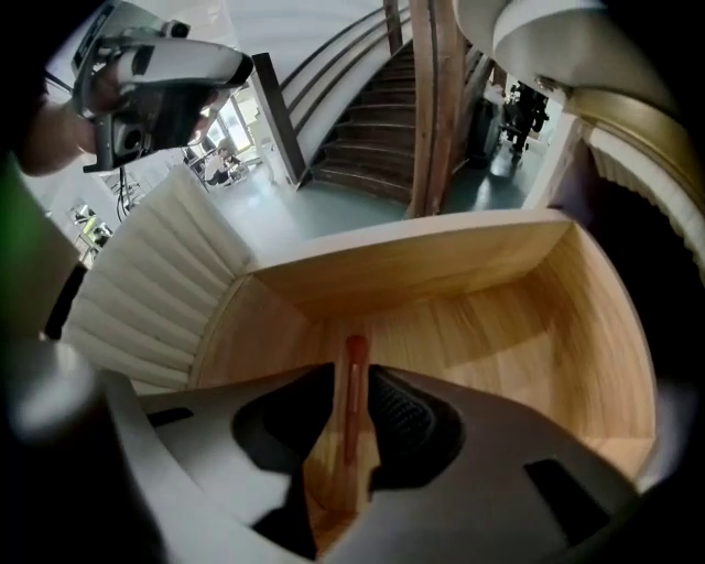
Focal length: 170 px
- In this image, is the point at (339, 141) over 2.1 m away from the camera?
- Nope.
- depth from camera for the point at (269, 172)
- 179.4 cm.
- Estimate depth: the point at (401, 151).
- 102.8 cm.
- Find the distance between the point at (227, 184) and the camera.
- 246.8 cm.
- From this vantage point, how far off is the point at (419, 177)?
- 70.7 cm.
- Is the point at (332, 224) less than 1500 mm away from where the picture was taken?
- Yep.
